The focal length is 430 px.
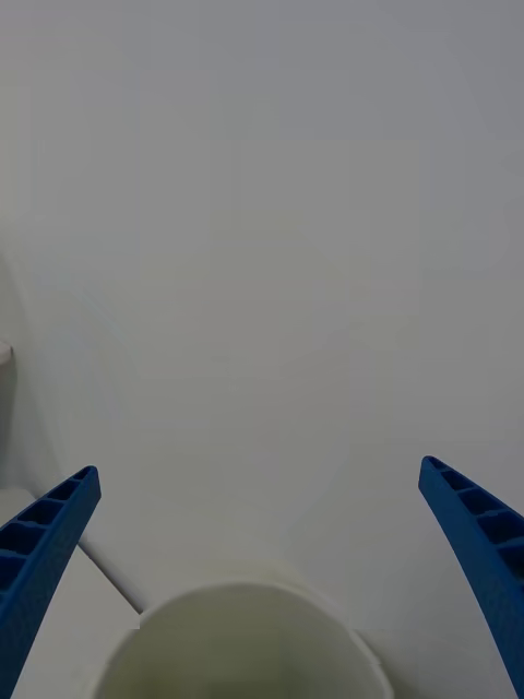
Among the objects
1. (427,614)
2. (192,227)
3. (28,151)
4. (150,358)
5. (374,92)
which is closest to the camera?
(374,92)

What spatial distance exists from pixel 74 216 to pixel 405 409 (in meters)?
0.435

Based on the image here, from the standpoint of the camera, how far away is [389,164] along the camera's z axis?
0.827ft

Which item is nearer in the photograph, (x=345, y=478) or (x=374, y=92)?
(x=374, y=92)

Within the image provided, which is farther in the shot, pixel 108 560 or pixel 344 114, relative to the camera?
pixel 108 560

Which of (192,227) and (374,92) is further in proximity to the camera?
(192,227)

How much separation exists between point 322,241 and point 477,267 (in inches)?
4.03

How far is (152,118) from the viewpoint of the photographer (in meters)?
0.371

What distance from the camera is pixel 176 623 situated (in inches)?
13.85

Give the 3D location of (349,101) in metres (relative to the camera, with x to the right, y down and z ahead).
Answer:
(0.056, -0.152, 0.257)

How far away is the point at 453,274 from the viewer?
242mm

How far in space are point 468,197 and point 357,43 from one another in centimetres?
11.2

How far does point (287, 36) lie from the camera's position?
0.888ft

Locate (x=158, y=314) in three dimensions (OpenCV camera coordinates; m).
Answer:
(-0.098, -0.039, 0.430)

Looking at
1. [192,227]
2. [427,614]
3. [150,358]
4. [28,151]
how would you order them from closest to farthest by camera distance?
[427,614]
[192,227]
[150,358]
[28,151]

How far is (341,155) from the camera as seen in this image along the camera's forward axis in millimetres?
271

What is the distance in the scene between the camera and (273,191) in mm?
311

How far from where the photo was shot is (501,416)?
9.43 inches

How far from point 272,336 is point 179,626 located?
25.3 centimetres

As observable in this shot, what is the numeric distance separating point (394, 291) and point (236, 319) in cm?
14.1

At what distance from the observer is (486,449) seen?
0.248 m

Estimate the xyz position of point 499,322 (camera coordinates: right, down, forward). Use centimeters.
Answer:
(13.1, -1.6, 23.1)

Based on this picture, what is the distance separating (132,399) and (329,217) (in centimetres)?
31.6
